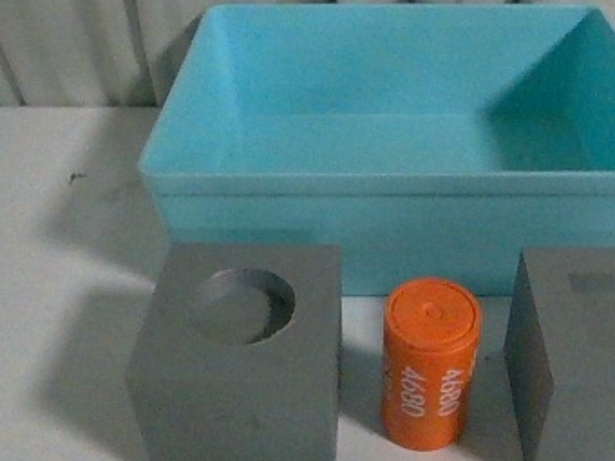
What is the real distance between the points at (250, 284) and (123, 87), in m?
0.350
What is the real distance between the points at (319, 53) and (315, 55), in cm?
0.5
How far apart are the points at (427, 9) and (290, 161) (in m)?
0.168
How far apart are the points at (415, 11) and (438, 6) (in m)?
0.020
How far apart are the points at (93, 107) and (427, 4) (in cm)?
31.5
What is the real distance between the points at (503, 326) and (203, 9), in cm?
36.8
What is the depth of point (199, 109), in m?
0.566
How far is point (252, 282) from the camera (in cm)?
36.3
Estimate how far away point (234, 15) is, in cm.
58.1
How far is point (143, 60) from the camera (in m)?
0.620
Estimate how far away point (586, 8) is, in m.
0.591
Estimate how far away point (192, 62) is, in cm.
57.0
